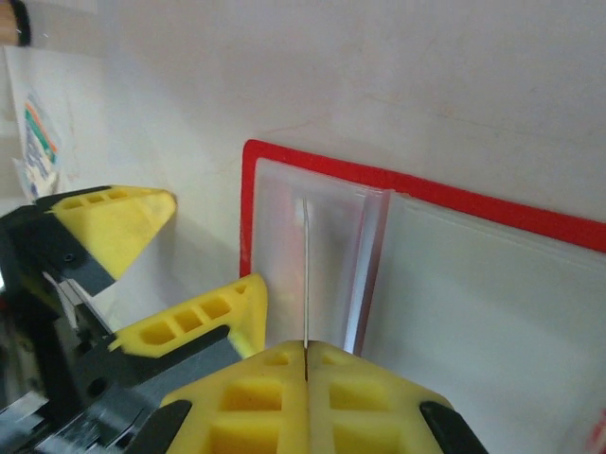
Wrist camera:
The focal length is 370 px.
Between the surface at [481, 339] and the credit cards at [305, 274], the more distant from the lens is the credit cards at [305, 274].
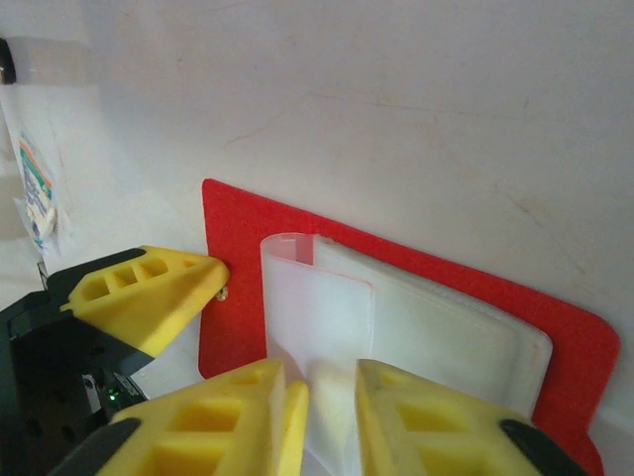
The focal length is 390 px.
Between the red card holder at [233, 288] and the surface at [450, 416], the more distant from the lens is the red card holder at [233, 288].
